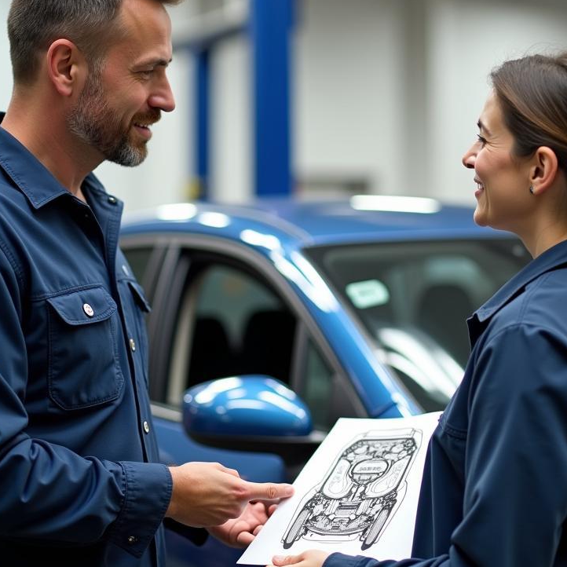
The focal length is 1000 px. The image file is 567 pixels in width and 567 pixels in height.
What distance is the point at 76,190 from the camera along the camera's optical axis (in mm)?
1688

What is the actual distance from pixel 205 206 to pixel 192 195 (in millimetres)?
6612

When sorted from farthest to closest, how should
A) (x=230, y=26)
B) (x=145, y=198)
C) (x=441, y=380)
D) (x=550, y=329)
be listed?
(x=145, y=198)
(x=230, y=26)
(x=441, y=380)
(x=550, y=329)

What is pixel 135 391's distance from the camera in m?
1.62

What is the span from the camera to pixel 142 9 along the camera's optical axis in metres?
1.57

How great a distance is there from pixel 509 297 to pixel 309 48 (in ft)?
40.6

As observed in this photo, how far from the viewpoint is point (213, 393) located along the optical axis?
203 cm

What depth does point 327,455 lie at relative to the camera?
5.30ft

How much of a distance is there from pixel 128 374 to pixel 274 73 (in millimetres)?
5309

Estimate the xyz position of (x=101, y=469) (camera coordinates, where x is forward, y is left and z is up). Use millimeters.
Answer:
(1415, 254, -259)

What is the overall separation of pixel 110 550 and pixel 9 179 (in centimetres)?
58

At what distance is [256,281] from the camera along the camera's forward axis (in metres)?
2.58

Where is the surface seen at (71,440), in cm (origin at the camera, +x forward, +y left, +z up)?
(148, 31, -23)

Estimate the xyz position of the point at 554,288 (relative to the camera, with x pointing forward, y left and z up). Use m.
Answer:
(1.20, -0.33, -0.01)

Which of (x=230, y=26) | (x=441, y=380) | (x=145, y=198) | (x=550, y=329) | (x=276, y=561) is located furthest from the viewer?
(x=145, y=198)

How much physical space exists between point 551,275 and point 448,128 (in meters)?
12.8

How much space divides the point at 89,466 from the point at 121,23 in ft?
2.21

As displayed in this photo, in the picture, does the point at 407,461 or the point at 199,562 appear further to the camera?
the point at 199,562

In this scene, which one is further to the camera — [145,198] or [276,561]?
[145,198]

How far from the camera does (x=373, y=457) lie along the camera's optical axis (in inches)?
61.6

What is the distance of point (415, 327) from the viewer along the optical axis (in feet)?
7.85

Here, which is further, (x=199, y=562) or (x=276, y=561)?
(x=199, y=562)

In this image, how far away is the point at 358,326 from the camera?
2227mm
